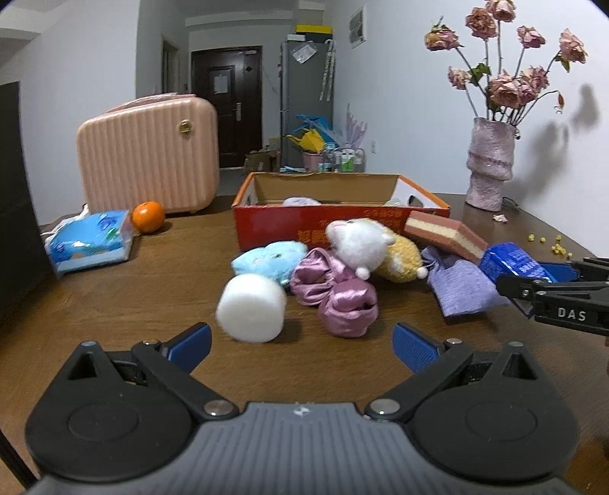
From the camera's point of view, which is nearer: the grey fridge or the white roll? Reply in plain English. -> The closer one is the white roll.
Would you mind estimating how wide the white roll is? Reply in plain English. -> Roughly 0.06 meters.
